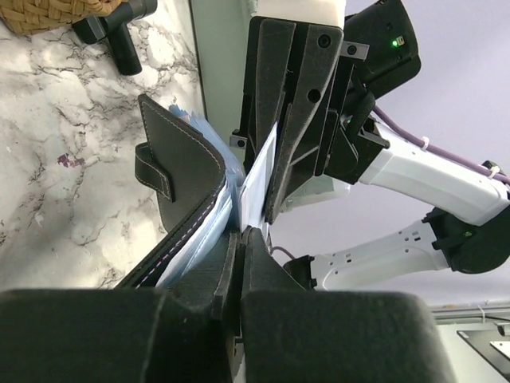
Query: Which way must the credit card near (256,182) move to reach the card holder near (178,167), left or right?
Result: left
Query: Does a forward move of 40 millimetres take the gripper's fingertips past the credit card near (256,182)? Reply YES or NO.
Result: YES
